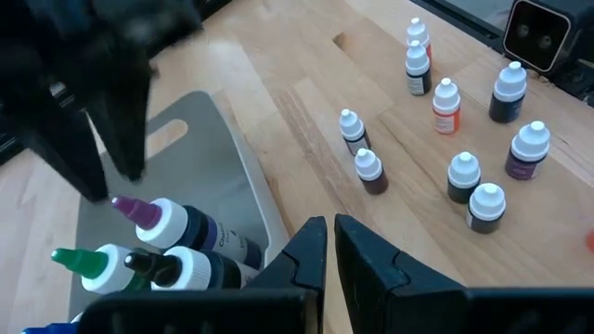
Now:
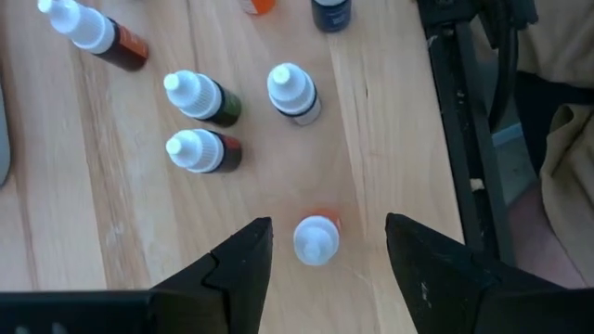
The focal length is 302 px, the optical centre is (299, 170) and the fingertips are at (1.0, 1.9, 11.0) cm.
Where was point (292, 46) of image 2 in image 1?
[488, 139]
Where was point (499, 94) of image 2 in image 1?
out of view
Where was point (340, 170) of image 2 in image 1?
[586, 194]
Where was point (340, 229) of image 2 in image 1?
out of view
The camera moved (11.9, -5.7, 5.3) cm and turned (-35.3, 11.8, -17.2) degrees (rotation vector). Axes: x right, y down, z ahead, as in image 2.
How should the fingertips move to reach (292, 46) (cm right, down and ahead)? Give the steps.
In image 1: (488, 139)
Lens distortion: small
With the camera's turn undone = (488, 139) rotated by (35.3, -11.8, 17.2) degrees = (470, -8)
Parallax in x = 470 - 292 = 178 px
Pixels from centre = 470 - 299 = 171 px
Depth = (focal length · move right - pixels from centre · move ahead) / parallax = (302 · 11.9 - 171 · 5.3) / 178 = (3593.8 - 906.3) / 178 = 2687.5 / 178 = 15.1 cm
Right of the camera = (x - centre x) · depth / focal length = (292 - 299) · 15.1 / 302 = -0.4 cm
Down from the camera = (y - centre y) · depth / focal length = (46 - 170) · 15.1 / 302 = -6.2 cm
Offset = (right, down, depth) - fingertips = (-0.4, -6.2, 15.1) - (1.0, 1.9, 11.0) = (-1.4, -8.1, 4.1) cm
If I closed now, would that point be between the fingertips? no
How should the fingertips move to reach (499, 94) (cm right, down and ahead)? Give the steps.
In image 1: out of view, so can't triangulate
Depth ≈ 12.5 cm
Right of the camera = (x - centre x) · depth / focal length = (499 - 299) · 12.5 / 302 = 8.3 cm
Down from the camera = (y - centre y) · depth / focal length = (94 - 170) · 12.5 / 302 = -3.1 cm
Offset = (right, down, depth) - fingertips = (8.3, -3.1, 12.5) - (1.0, 1.9, 11.0) = (7.3, -5.0, 1.5) cm
If I closed now, would that point be between the fingertips? no
